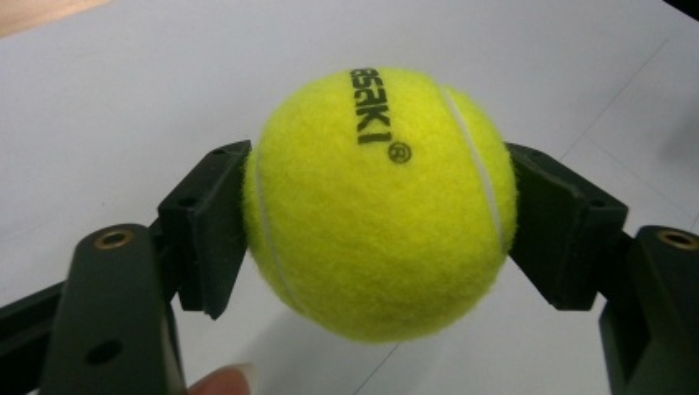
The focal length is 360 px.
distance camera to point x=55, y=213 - 7 inches
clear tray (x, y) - No clear tray in this image
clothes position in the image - No clothes visible
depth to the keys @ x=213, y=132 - Not in this picture
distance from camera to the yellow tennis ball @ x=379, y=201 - 3 inches
